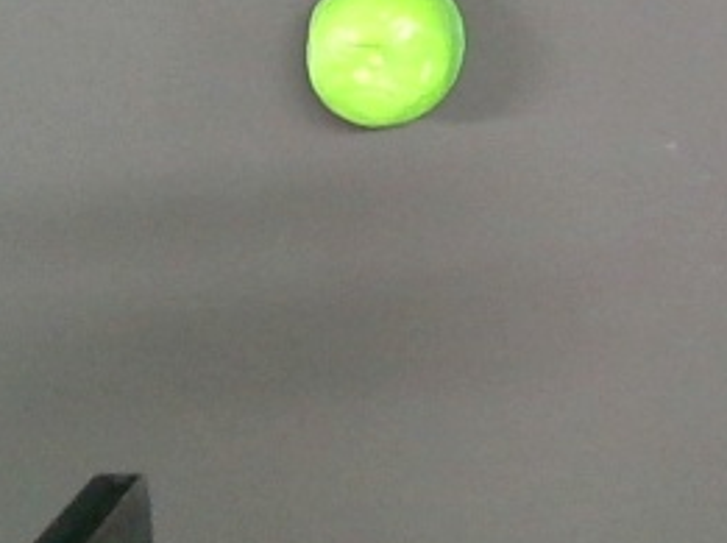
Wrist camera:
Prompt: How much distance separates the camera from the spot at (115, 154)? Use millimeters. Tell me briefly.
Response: Approximately 594 millimetres.

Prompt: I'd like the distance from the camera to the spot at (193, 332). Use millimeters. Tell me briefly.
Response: 628 millimetres from the camera.

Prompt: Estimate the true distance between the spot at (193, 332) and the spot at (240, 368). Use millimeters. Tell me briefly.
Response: I'd say 33 millimetres.

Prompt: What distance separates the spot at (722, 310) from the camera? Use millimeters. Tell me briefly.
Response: I'd say 585 millimetres.

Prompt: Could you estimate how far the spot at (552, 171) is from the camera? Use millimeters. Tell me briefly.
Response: 567 millimetres, roughly.

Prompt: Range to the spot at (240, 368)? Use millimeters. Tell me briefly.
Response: It's about 633 millimetres away.

